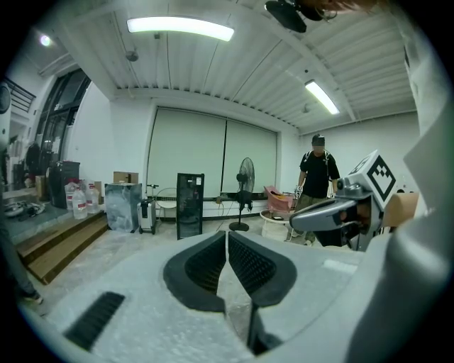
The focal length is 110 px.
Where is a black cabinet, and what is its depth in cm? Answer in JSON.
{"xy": [190, 205], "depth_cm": 149.7}
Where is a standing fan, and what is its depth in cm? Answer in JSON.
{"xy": [246, 177], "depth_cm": 207.8}
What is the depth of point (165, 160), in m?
2.200
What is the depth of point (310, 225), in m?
0.126
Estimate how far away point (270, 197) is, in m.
2.574
